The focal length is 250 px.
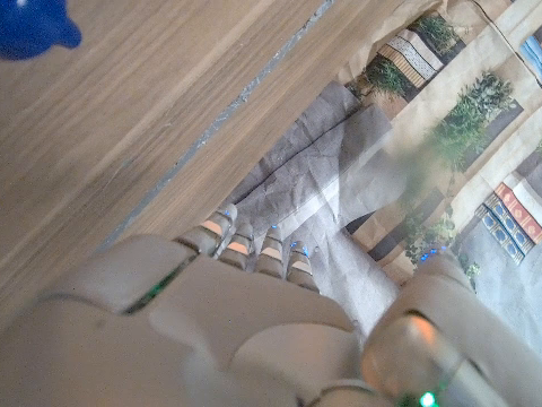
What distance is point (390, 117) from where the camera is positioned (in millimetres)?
515

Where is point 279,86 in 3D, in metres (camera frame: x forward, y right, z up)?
(0.335, 0.012, 0.140)

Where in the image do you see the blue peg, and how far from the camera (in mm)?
(2, 26), 96 mm

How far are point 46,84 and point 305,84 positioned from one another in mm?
355

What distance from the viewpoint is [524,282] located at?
48.6 centimetres

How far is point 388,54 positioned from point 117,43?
0.571m

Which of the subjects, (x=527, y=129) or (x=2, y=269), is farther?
(x=527, y=129)

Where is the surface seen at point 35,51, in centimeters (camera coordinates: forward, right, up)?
(11.0, -9.2, 5.5)

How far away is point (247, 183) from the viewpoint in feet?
1.709

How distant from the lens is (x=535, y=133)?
0.517 meters

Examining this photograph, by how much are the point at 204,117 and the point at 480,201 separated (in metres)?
0.572

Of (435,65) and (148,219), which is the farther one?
(435,65)

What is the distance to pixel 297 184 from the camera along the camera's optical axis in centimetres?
52.3

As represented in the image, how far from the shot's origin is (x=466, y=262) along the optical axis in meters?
0.481

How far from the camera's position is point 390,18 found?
1.826 feet

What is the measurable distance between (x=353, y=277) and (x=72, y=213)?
1.535ft

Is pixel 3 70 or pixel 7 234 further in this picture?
pixel 7 234

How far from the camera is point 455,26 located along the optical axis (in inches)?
21.62
